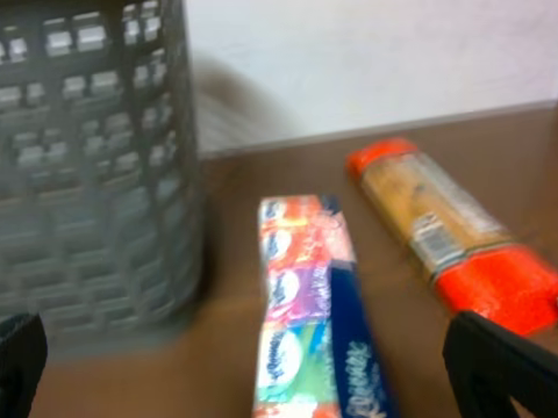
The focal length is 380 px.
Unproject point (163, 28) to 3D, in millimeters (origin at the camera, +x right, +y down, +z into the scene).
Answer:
(-62, -96, 194)

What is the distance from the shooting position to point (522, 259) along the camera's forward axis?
11.86 inches

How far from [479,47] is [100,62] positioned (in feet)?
1.988

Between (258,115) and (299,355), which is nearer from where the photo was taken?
(299,355)

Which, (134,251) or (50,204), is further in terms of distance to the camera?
(134,251)

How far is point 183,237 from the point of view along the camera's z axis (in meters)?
0.259

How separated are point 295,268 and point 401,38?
45.3 cm

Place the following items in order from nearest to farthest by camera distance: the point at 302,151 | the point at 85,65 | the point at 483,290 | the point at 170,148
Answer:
the point at 85,65 < the point at 170,148 < the point at 483,290 < the point at 302,151

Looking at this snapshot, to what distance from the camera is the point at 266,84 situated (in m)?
0.575

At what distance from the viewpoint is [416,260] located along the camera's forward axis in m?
0.351

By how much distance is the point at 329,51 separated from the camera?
0.565 m

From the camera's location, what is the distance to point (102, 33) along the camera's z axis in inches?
6.26

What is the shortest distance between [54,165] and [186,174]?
86 mm

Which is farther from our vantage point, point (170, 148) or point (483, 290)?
point (483, 290)

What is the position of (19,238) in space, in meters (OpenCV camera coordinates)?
(-0.150, 0.017, 0.204)

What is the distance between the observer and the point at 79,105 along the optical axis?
169mm

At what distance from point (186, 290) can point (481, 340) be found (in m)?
0.233

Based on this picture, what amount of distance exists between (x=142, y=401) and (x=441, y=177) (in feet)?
1.169

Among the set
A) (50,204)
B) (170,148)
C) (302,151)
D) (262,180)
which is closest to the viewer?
(50,204)

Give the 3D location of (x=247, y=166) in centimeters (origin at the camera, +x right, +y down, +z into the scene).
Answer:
(-4.9, -6.3, 56.2)

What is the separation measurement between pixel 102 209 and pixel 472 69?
0.614 m

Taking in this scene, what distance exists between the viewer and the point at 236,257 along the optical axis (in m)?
0.386

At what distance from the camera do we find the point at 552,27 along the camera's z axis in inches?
23.59
